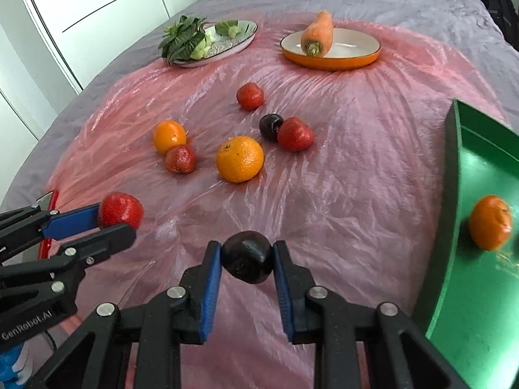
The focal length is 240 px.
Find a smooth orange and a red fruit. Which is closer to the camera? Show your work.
Smooth orange: at (239, 161), depth: about 20.7 cm
Red fruit: at (117, 208), depth: about 14.3 cm
Comparison: 14.3 < 20.7
Closer: red fruit
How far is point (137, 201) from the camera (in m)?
0.155
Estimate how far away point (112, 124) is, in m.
0.325
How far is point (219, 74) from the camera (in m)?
0.334
